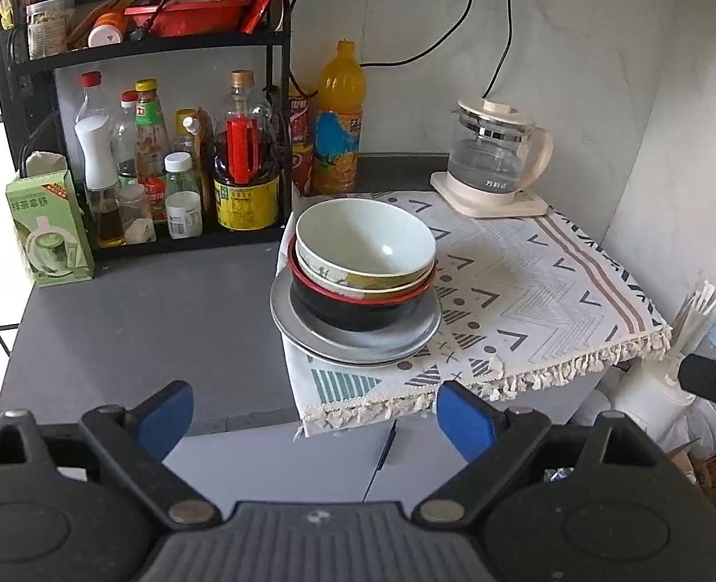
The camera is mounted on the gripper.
Give a pixel on the worktop, and its distance along the optical axis in centimeters. Write 'can't see it' for anything that's not in the picture.
Answer: (137, 315), 50 centimetres
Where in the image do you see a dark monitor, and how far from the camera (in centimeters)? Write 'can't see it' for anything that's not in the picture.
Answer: can't see it
